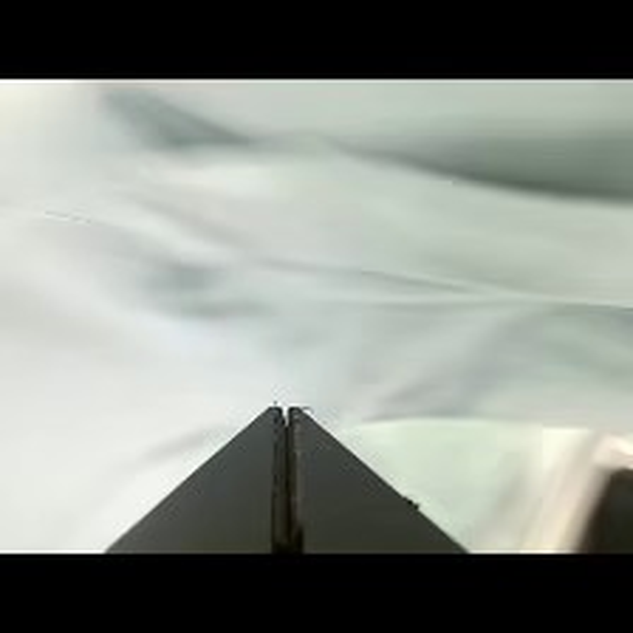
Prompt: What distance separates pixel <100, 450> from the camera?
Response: 0.269 metres.

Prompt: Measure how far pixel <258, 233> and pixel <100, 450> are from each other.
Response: roughly 0.117 metres

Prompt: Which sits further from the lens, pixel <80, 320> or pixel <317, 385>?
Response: Pixel <317, 385> sits farther back.

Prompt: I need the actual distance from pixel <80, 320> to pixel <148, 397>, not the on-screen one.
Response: That's roughly 0.045 metres.

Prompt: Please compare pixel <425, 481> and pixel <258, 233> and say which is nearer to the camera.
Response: Pixel <258, 233> is the nearer one.

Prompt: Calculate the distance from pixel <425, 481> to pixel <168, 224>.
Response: Approximately 0.230 metres.

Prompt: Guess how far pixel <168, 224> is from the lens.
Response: The camera is 0.277 metres from pixel <168, 224>.

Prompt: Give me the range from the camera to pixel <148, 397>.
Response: Around 0.280 metres.

